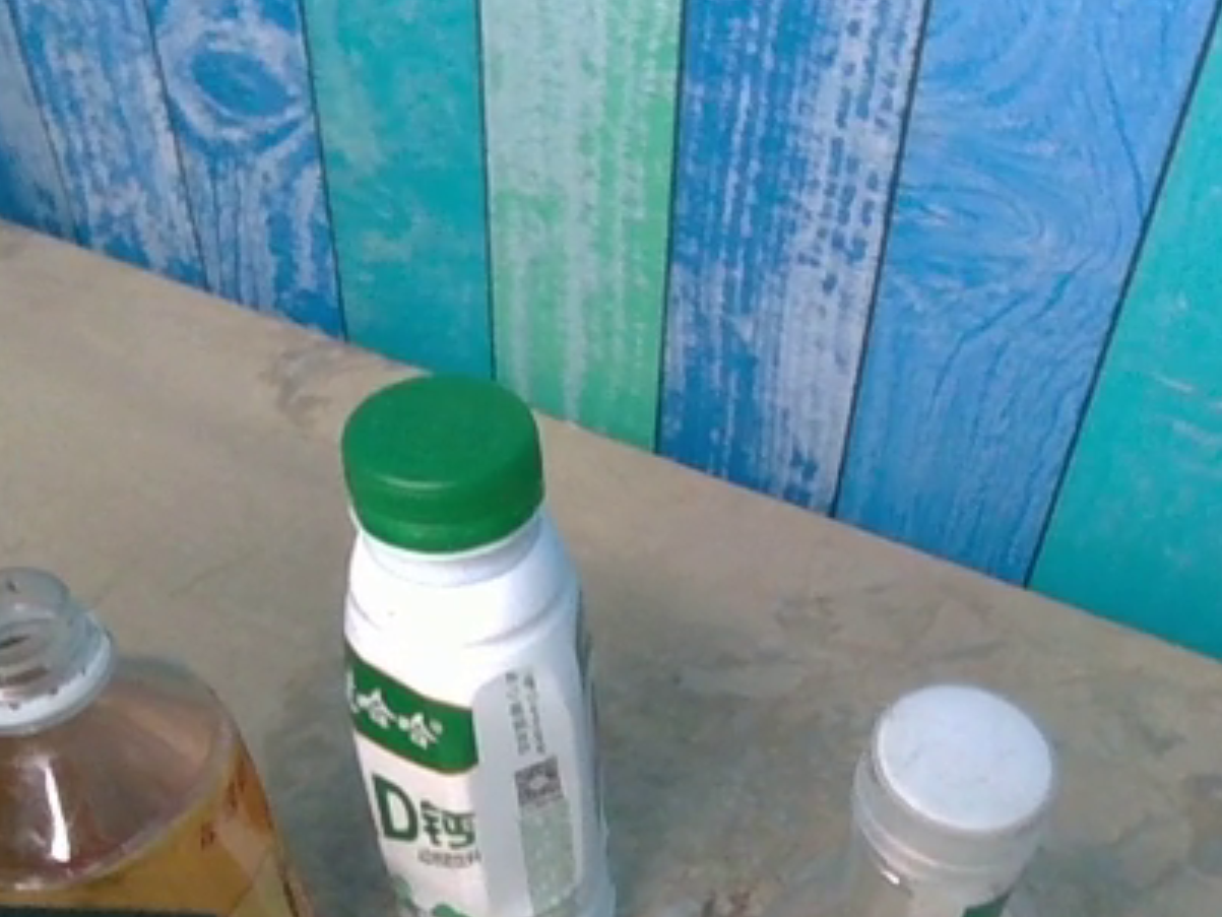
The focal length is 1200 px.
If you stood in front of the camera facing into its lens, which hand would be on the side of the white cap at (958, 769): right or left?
left

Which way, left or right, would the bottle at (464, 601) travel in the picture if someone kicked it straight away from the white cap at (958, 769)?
left

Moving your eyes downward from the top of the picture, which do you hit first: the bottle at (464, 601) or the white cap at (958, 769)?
the bottle

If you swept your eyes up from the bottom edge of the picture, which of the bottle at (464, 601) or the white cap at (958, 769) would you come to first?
the white cap

